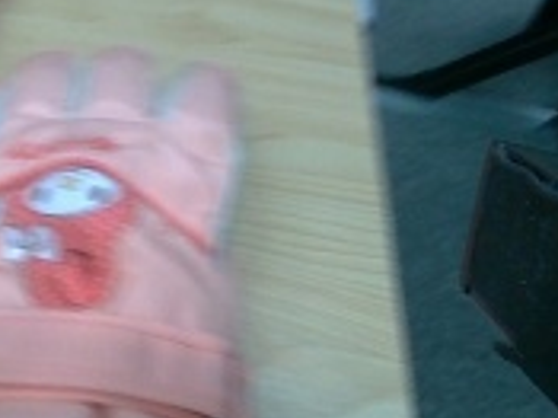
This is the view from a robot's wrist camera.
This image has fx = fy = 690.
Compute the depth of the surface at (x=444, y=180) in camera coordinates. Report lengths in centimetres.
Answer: ~119.1 centimetres
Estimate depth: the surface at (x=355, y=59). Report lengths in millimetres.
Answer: ~338 millimetres
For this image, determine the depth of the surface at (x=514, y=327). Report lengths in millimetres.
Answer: ~95 millimetres
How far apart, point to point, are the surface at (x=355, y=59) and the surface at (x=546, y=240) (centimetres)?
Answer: ~26.0 centimetres
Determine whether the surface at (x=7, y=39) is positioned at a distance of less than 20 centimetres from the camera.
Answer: nope
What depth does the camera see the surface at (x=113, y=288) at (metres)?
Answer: ~0.170 metres
